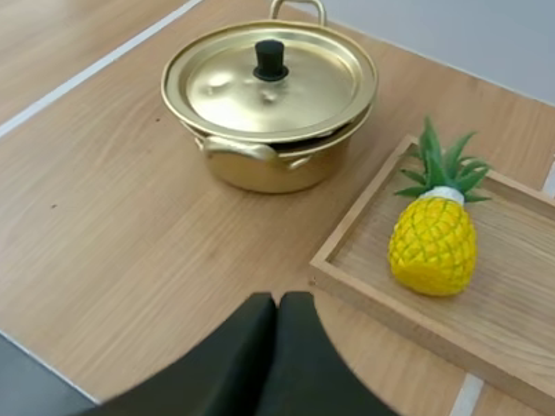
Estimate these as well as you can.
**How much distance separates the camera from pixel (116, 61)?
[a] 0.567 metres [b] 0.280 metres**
a

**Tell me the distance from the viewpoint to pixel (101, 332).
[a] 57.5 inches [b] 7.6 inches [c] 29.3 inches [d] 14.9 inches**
d

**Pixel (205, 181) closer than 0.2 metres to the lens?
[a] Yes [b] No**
b

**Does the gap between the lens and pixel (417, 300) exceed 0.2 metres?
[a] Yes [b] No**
a

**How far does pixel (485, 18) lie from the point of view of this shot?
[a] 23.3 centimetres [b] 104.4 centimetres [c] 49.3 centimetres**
c

